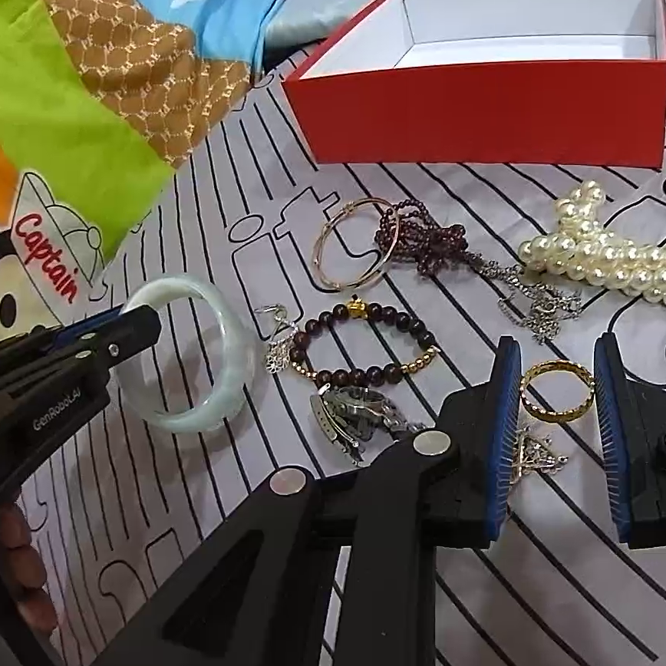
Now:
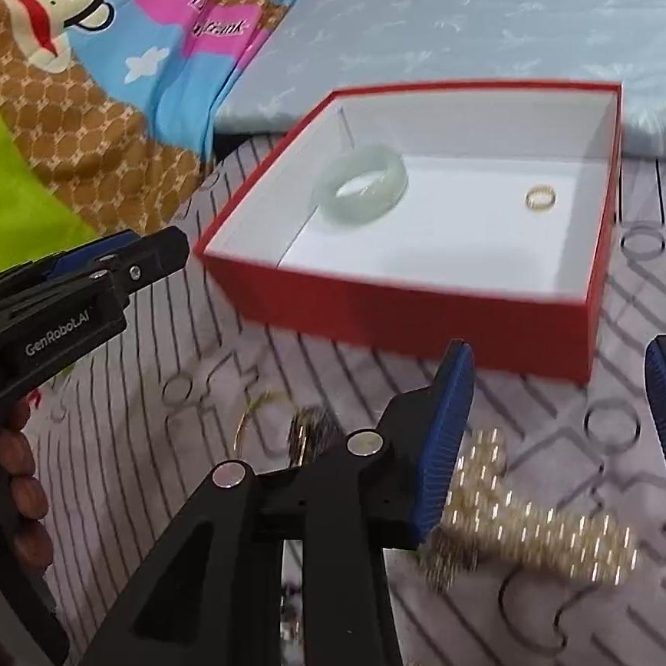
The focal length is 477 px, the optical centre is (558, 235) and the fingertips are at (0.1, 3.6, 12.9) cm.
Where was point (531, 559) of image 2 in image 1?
[640, 283]
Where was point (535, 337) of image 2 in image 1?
[620, 104]
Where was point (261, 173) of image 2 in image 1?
[340, 36]
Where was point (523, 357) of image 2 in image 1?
[604, 140]
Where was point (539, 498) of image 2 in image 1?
[634, 239]
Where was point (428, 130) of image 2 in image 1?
[486, 14]
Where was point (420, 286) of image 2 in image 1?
[507, 60]
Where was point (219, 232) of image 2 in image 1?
[308, 70]
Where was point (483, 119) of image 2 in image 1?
[537, 1]
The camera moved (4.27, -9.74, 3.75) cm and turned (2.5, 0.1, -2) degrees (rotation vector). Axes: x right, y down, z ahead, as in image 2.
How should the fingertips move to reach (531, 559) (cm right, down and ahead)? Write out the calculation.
In image 1: (640, 283)
Lens distortion: too large to triangulate
Depth ≈ 15.5 cm
Right of the camera ≈ -1.1 cm
Down from the camera ≈ 12.7 cm
Offset = (right, down, depth) − fingertips = (-1.1, 12.7, 15.5) − (0.1, 3.6, 12.9) = (-1.2, 9.1, 2.6) cm
Between the fingers? no
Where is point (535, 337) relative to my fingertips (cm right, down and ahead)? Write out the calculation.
In image 1: (620, 104)
Lens distortion: small
With the camera's turn undone = (620, 104) rotated by (-2.5, -0.1, 2) degrees = (623, 128)
Disparity in y = 128 − 337 = -209 px
Pixels from centre = 128 − 235 = -107 px
Depth = (focal length × move down − pixels from centre × move ahead) / disparity = (477 × (-9.74) − (-107) × 3.75) / (-209) = (-4645.98 − (-401.25)) / (-209) = -4244.73 / (-209) = 20.3 cm
Right of the camera = (x − centre x) × depth / focal length = (535 − 558) × 20.3 / 477 = -1.0 cm
Down from the camera = (y − centre y) × depth / focal length = (337 − 235) × 20.3 / 477 = 4.3 cm
Offset = (right, down, depth) − fingertips = (-1.0, 4.3, 20.3) − (0.1, 3.6, 12.9) = (-1.1, 0.7, 7.4) cm
Between the fingers? no
